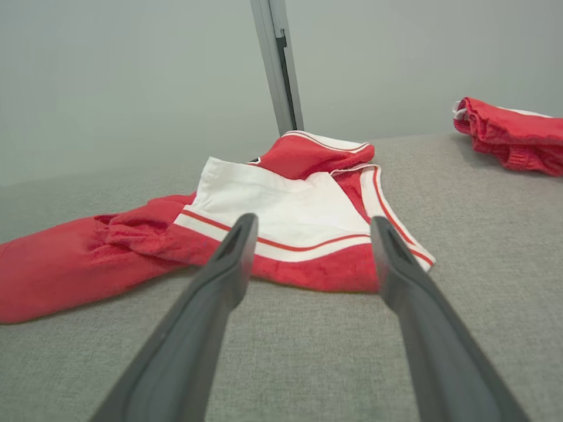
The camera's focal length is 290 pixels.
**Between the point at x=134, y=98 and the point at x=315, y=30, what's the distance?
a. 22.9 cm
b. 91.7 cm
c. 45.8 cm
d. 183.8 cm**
c

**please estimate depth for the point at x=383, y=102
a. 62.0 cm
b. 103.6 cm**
a

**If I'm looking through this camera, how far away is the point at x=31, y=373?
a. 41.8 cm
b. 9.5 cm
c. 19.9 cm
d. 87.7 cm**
c

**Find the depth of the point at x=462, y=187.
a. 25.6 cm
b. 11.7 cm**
a

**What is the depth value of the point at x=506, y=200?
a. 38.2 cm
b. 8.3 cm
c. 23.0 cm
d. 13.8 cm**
c

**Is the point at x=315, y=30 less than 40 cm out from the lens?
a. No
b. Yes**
a

